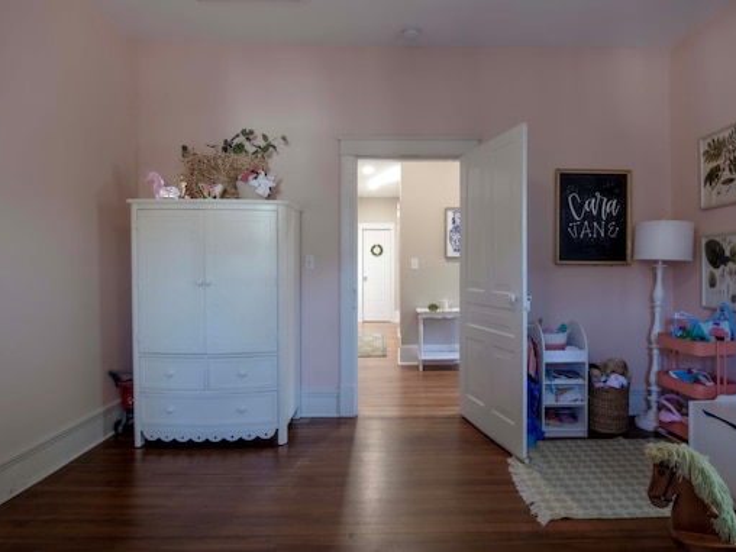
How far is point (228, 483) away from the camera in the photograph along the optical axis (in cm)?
237

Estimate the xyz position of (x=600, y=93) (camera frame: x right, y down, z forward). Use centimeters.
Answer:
(179, -140, 315)

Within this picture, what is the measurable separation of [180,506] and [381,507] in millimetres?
973

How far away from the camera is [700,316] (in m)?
2.77

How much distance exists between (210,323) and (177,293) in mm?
282

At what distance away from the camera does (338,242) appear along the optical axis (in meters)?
3.33

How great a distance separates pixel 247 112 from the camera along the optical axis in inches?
131

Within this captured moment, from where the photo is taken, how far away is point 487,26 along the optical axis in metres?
2.93

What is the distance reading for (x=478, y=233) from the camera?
2.96 m

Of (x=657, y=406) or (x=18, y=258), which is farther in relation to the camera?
(x=657, y=406)

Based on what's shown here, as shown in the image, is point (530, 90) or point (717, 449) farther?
point (530, 90)

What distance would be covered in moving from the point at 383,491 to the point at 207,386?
51.6 inches

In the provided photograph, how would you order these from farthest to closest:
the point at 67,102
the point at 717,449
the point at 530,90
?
the point at 530,90 → the point at 67,102 → the point at 717,449

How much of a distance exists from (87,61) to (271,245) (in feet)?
5.29

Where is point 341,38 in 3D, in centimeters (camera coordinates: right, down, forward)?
(-18, -174, 317)

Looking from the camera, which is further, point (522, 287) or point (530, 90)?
point (530, 90)

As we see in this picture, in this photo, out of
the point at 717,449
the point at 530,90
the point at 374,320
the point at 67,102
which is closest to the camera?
the point at 717,449

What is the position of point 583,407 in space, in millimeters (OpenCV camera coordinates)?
(1483, 907, 2828)

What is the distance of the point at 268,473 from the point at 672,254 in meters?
2.88

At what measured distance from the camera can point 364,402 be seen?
3.63 metres

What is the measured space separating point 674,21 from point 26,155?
4.02 meters

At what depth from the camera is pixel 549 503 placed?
6.63ft

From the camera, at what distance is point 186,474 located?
2.48 meters
